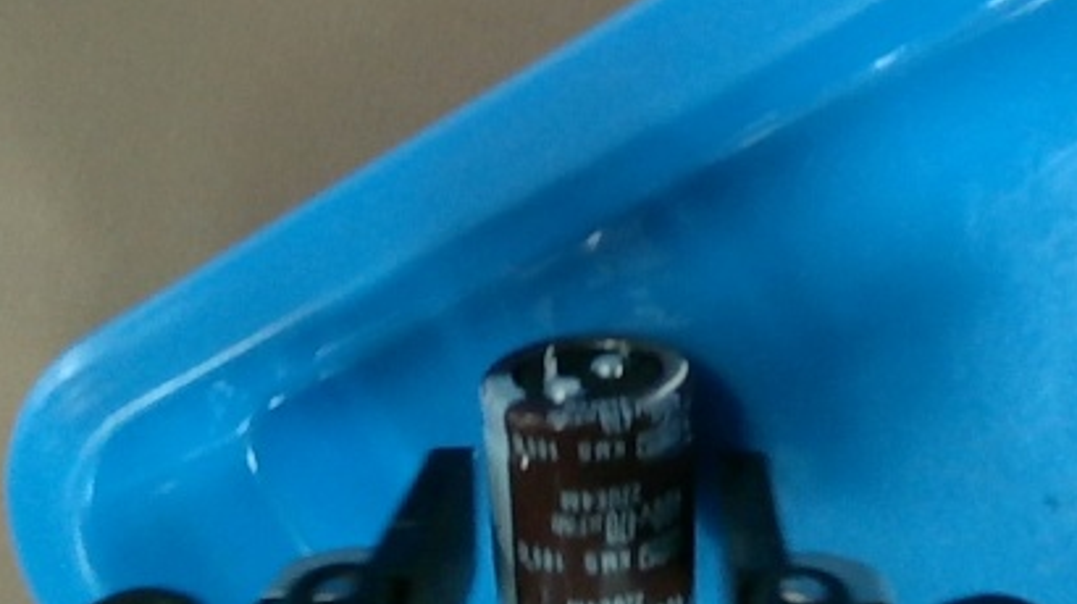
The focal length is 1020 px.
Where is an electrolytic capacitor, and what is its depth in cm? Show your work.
Pixel: (589, 523)
Endpoints: (494, 533), (696, 522)
Span in the image = √((696 − 494)² + (533 − 522)²) = 202 px
Real span ≈ 2.8 cm
Depth = focal length × real span / span in the image = 1020 × 2.8 / 202 = 14.1 cm
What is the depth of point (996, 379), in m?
0.14
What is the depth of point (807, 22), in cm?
10.9
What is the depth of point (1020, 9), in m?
0.13
